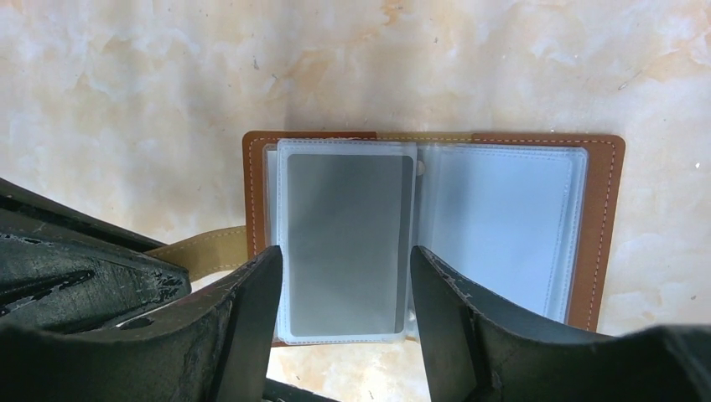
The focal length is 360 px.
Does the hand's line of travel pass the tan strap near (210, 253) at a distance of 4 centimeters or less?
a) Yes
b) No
b) No

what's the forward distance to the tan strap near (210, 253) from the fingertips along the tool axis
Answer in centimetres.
0.6 centimeters.

